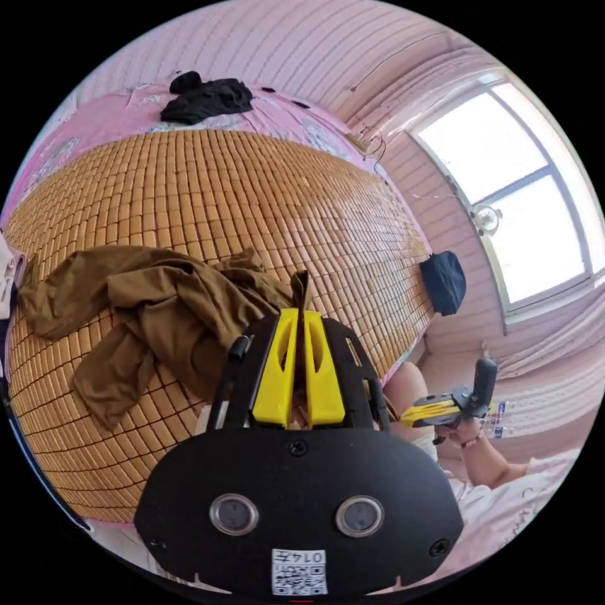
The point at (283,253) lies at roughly 36.0 cm from the camera.
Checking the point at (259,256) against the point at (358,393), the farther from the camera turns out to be the point at (259,256).
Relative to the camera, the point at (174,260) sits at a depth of 20.5 cm.
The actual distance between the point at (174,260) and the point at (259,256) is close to 15.8 cm.
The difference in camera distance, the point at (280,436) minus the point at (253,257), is -23.9 cm.
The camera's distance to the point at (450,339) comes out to 153.3 cm.
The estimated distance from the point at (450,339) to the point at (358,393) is 215.5 cm.
